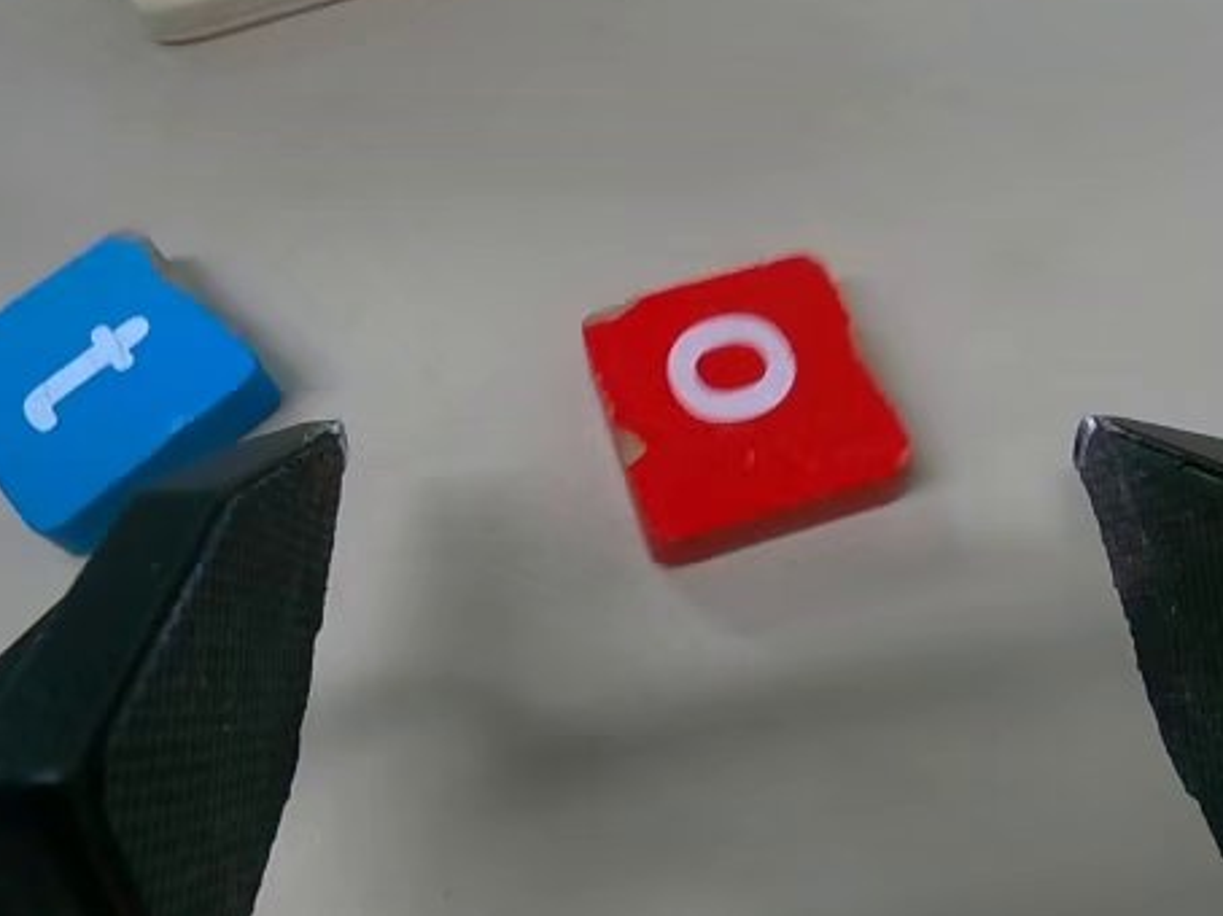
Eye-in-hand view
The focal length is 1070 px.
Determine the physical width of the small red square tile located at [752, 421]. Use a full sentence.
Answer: For the small red square tile located at [752, 421], the width is 2.9 cm.
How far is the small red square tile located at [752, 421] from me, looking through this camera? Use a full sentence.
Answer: The range from the camera to the small red square tile located at [752, 421] is 11.8 cm.
